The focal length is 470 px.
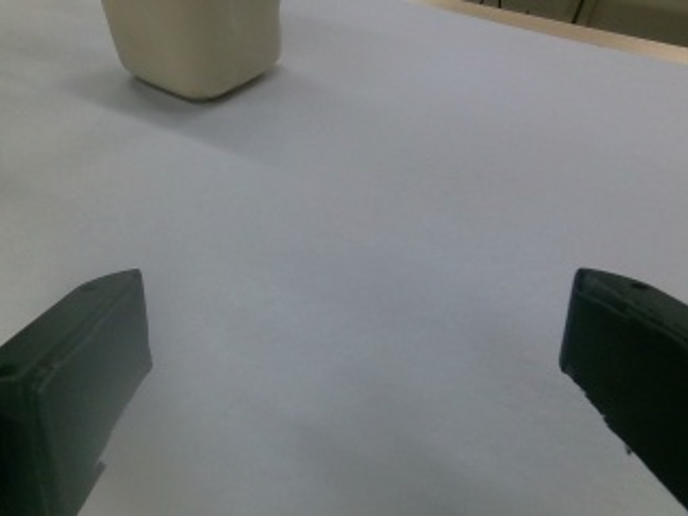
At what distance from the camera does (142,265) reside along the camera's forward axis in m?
0.174

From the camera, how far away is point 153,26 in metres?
0.232

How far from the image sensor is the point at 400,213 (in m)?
0.204

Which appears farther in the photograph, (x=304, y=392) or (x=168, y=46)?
(x=168, y=46)

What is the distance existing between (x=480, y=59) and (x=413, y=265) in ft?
0.677

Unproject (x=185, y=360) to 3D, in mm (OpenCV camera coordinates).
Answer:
(-51, 33, 147)

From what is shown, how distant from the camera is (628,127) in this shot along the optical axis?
26.7 cm

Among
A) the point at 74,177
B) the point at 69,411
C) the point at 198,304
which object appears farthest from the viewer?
the point at 74,177

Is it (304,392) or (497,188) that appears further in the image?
(497,188)

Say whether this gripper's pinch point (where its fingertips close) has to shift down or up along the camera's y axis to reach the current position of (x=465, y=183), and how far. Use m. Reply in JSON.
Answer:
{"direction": "up", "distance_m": 0.041}

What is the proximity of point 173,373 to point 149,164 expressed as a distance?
0.118m

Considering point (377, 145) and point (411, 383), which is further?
point (377, 145)

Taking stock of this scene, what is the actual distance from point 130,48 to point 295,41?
0.395 feet

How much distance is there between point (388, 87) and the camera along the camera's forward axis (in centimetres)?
28.8

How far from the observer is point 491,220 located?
0.673 ft

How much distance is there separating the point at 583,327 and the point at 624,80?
29.4 centimetres

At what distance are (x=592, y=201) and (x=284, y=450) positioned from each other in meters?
0.176

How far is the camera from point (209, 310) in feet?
0.531

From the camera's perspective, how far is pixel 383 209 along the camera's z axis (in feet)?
0.676

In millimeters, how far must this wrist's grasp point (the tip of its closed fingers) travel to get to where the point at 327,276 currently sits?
64

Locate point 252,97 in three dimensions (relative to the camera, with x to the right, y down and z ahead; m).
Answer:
(-0.054, -0.094, 0.270)

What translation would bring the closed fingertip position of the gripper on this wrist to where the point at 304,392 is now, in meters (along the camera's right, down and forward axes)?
(-0.014, 0.035, 0.030)

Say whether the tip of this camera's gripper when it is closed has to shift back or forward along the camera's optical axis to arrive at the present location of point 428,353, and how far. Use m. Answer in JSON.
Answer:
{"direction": "forward", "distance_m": 0.043}

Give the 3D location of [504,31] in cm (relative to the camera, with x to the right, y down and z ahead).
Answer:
(12.1, -17.2, 36.1)

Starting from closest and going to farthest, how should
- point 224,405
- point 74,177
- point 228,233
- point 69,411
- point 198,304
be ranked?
point 69,411, point 224,405, point 198,304, point 228,233, point 74,177

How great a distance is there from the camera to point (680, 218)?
21.4 centimetres

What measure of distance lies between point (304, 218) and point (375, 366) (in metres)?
0.075
